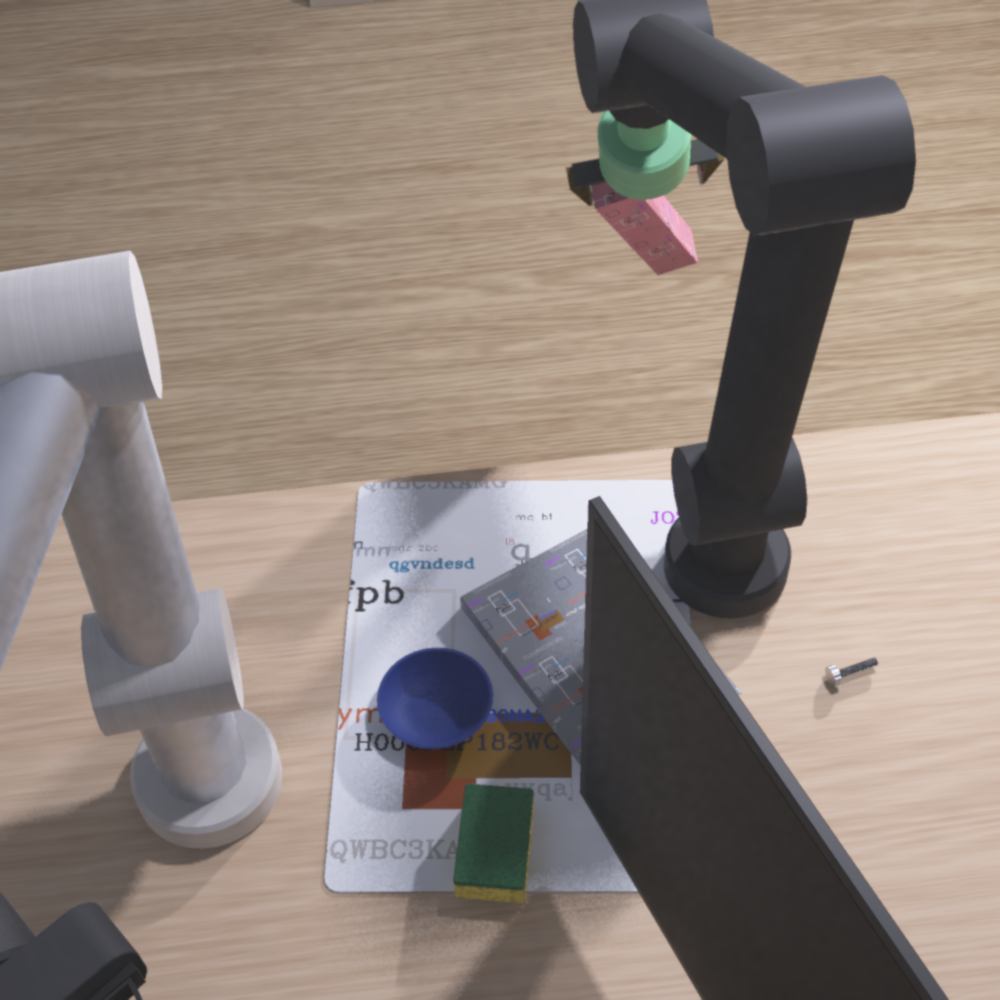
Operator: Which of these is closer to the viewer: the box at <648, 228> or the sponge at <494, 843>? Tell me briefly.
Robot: The sponge, it seems.
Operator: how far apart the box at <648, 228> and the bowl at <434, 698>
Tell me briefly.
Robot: Close to 0.52m.
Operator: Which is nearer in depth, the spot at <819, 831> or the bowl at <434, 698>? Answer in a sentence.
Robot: It looks like the spot at <819, 831> is nearer.
